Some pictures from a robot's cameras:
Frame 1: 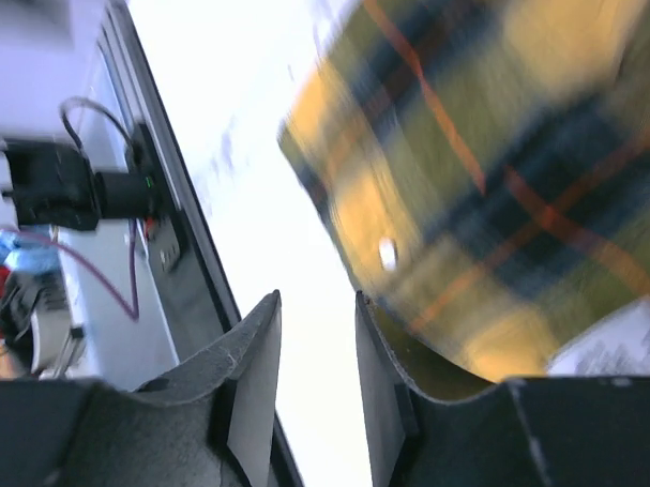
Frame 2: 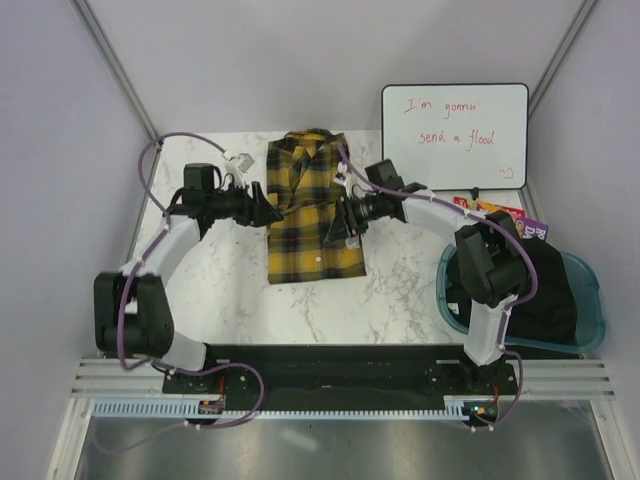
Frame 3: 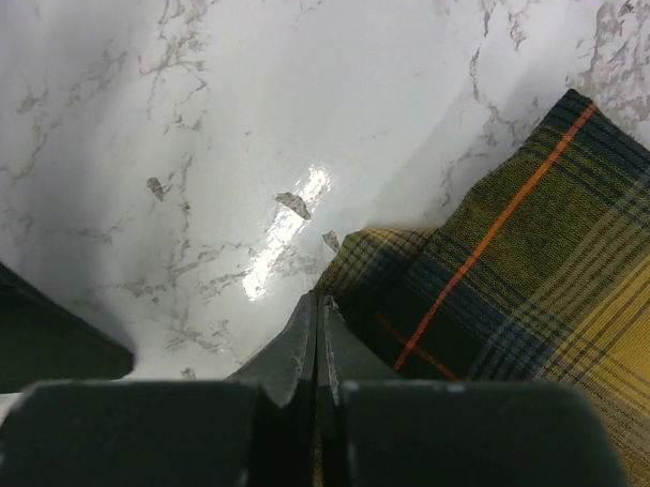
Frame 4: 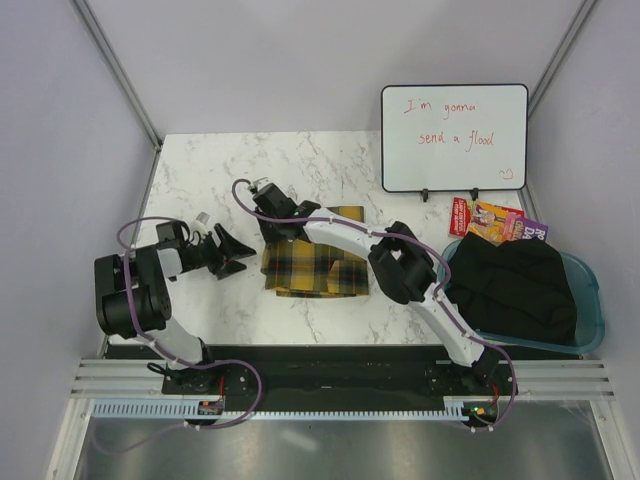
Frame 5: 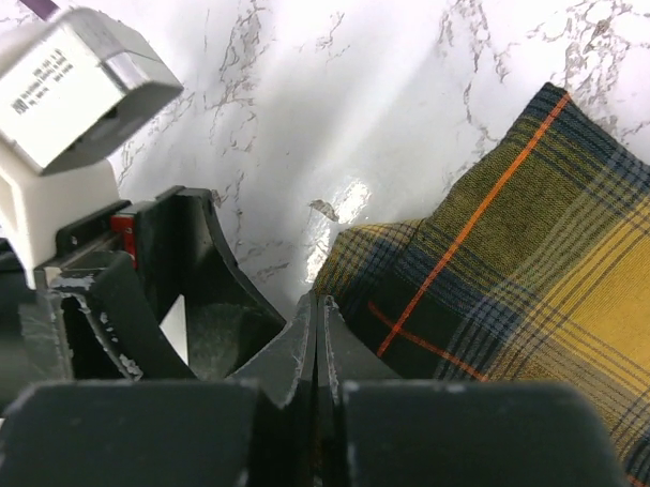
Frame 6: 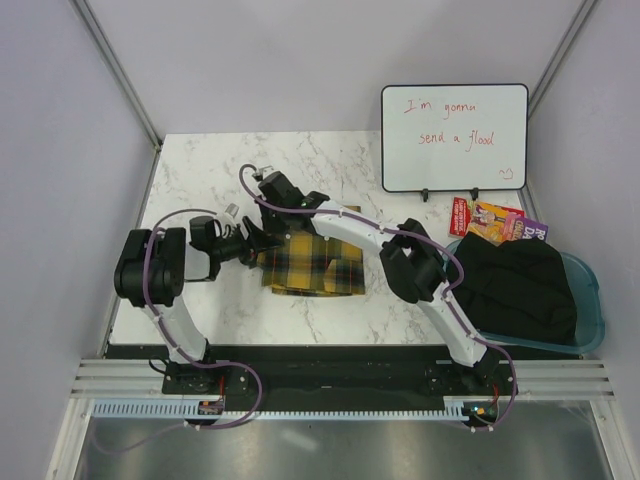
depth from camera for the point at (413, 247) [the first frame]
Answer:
202mm
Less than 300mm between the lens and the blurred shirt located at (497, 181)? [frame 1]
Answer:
yes
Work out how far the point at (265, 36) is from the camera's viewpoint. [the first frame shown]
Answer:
338mm
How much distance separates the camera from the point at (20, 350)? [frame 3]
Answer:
170mm
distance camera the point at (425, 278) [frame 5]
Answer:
186mm
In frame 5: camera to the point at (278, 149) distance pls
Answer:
214mm
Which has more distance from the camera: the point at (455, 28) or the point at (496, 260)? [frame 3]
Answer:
the point at (455, 28)
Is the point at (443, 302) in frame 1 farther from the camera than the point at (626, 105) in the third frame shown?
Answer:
yes
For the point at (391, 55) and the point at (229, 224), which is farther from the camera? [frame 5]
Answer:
the point at (229, 224)
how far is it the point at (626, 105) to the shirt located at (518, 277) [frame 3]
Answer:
74mm
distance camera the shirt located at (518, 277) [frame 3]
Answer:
128mm
